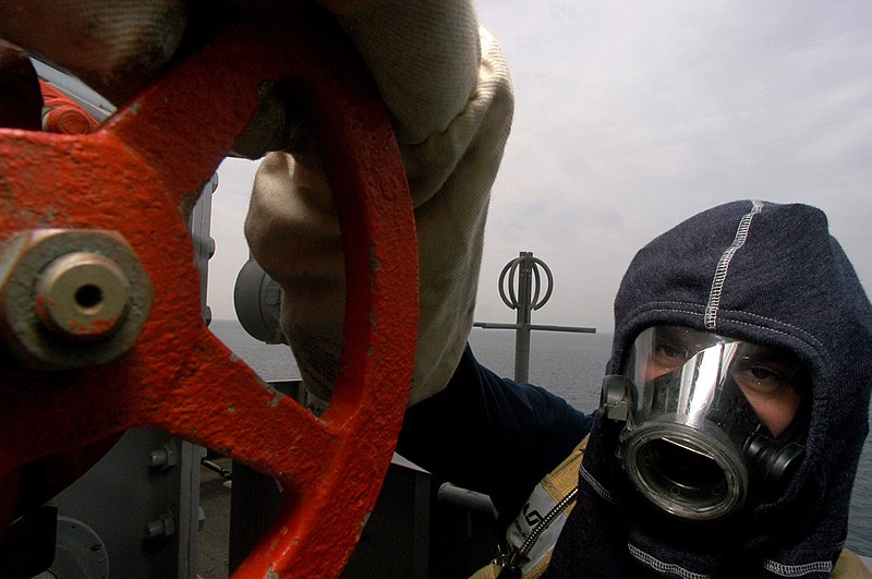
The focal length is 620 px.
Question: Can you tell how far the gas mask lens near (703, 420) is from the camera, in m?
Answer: The camera is 0.459 metres from the gas mask lens near (703, 420).

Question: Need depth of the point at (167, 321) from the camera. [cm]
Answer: 21.0 centimetres, roughly.

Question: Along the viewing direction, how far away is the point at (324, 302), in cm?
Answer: 37.9 centimetres, roughly.

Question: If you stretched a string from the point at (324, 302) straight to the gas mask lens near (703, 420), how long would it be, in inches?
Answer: Somewhere around 11.5 inches.

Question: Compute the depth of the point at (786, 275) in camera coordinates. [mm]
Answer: It's about 460 millimetres away.

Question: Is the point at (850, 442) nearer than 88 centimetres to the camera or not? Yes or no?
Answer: Yes

